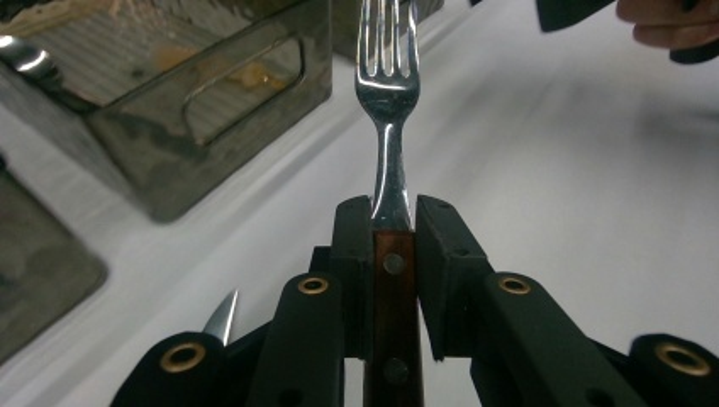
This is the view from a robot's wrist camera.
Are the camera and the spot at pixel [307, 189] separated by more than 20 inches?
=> No.
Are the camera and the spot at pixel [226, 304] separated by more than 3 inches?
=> Yes.
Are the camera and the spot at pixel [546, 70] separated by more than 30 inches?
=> No.
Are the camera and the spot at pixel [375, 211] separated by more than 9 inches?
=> No.
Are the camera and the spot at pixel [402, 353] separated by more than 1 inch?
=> Yes.
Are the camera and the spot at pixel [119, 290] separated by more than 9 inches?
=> No.
